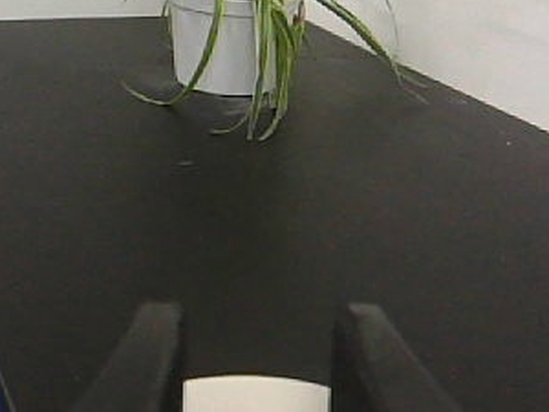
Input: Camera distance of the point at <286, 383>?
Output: 12.6 centimetres from the camera.
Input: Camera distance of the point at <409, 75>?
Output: 135.0 centimetres from the camera.
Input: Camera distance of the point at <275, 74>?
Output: 111.8 centimetres from the camera.
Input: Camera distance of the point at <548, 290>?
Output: 78.6 centimetres from the camera.
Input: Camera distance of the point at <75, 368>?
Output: 61.0 centimetres from the camera.
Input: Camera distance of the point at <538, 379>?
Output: 65.8 centimetres from the camera.
